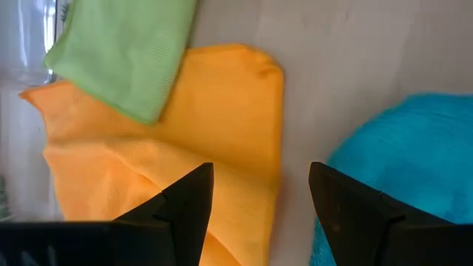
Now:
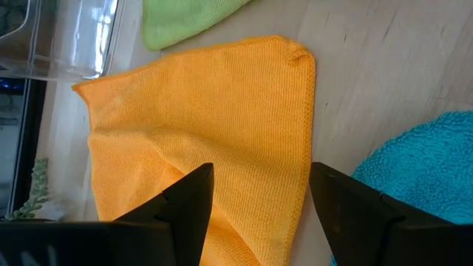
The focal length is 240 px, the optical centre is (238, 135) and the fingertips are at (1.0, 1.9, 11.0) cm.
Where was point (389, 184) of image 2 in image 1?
[362, 173]
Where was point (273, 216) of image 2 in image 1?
[248, 219]
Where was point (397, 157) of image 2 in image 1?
[367, 143]
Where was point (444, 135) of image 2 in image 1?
[409, 118]
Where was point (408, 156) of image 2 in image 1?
[377, 142]
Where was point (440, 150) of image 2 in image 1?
[406, 133]
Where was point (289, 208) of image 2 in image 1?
[263, 211]
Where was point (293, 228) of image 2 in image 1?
[268, 232]
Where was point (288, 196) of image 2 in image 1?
[261, 200]
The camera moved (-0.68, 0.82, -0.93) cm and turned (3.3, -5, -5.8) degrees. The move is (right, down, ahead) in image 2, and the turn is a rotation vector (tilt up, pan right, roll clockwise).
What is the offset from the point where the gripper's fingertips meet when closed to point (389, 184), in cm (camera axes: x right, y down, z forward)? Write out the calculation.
Match in image 1: (362, 173)
Lens distortion: small
Without the rotation = (362, 173) rotated by (-3.3, 5, 5.8) degrees = (386, 204)
Parallax in y = 204 - 184 = 20 px
Pixels from centre = 204 - 135 = 69 px
Depth = (focal length * move down - pixels from centre * move ahead) / parallax = (240 * 0.82 - 69 * (-0.93)) / 20 = (196.8 - (-64.17)) / 20 = 260.97 / 20 = 13.0 cm
Right of the camera ~ 8.3 cm
Down from the camera ~ 2.7 cm
From the fingertips = (right, down, depth) - fingertips = (8.3, 2.7, 13.0) - (1.0, 1.9, 11.0) = (7.3, 0.8, 2.0) cm
Between the fingers? no
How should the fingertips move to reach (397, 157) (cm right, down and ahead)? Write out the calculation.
Match in image 1: (367, 143)
Lens distortion: small
Without the rotation = (367, 143) rotated by (-3.3, 5, 5.8) degrees = (394, 173)
Parallax in y = 173 - 157 = 16 px
Pixels from centre = 173 - 135 = 38 px
Depth = (focal length * move down - pixels from centre * move ahead) / parallax = (240 * 0.82 - 38 * (-0.93)) / 16 = (196.8 - (-35.34)) / 16 = 232.14 / 16 = 14.5 cm
Right of the camera = (x - centre x) * depth / focal length = (397 - 238) * 14.5 / 240 = 9.6 cm
Down from the camera = (y - centre y) * depth / focal length = (157 - 135) * 14.5 / 240 = 1.3 cm
From the fingertips = (right, down, depth) - fingertips = (9.6, 1.3, 14.5) - (1.0, 1.9, 11.0) = (8.6, -0.6, 3.5) cm
Between the fingers? no
